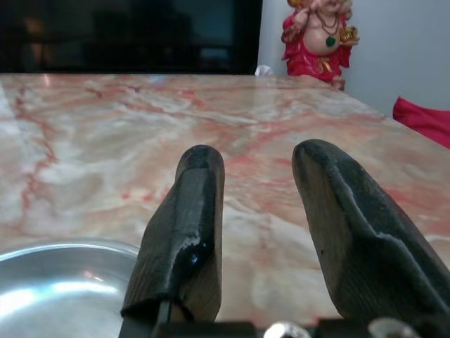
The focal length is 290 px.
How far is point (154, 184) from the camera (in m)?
0.324
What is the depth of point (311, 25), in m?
1.153
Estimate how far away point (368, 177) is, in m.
0.071
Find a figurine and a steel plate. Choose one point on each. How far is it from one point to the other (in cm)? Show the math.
Figurine: pixel (318, 36), depth ≈ 115.8 cm
Steel plate: pixel (63, 289), depth ≈ 18.6 cm
Difference across the image ≈ 77.6 cm
Depth difference = 115.8 - 18.6 = 97.2 cm
Straight-line distance = √(difference across the image² + depth difference²) = √(77.6² + 97.2²) = 124.4 cm
